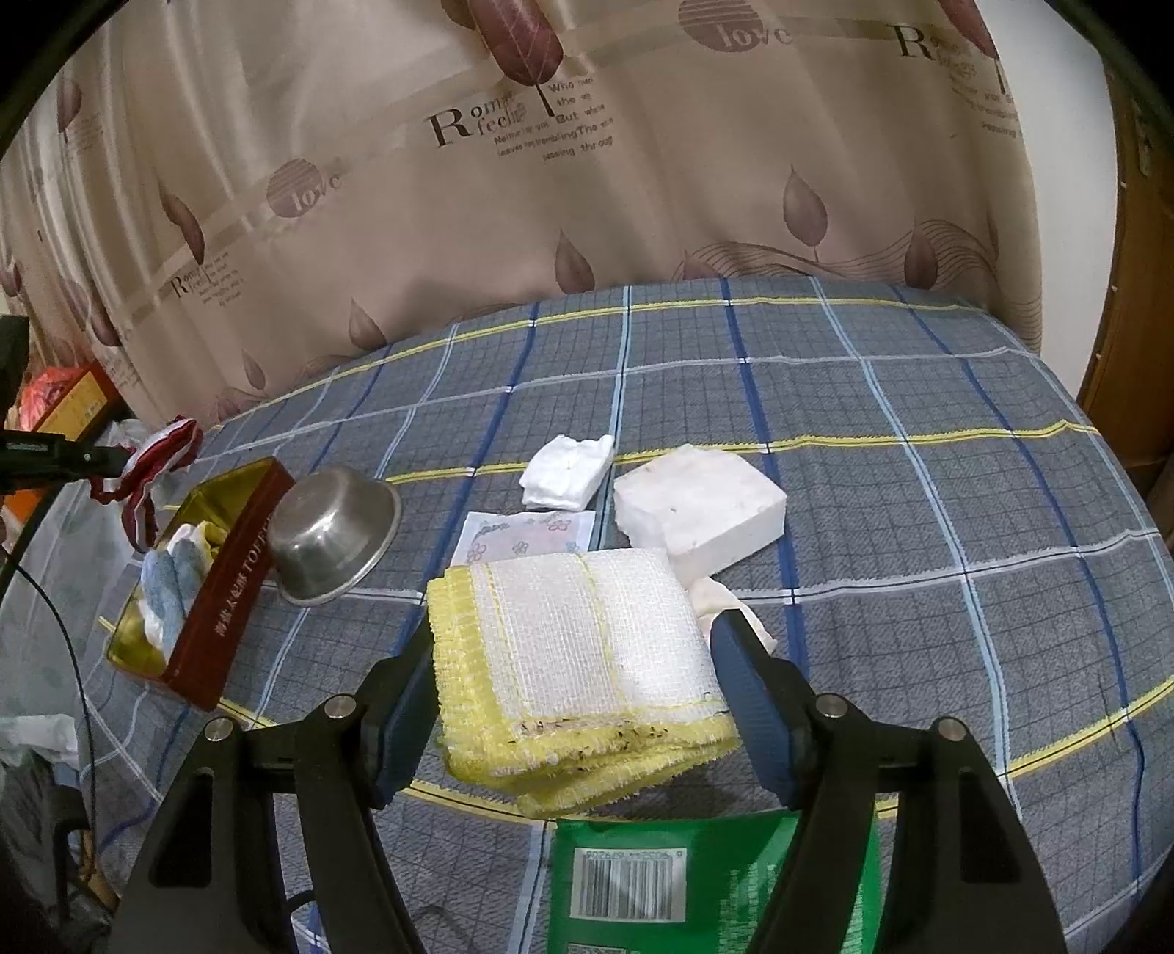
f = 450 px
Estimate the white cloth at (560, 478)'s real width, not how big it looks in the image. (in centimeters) 5.0 cm
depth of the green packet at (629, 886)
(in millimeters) 87 mm
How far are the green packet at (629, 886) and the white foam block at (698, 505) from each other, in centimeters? 16.8 cm
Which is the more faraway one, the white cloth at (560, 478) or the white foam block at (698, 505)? The white cloth
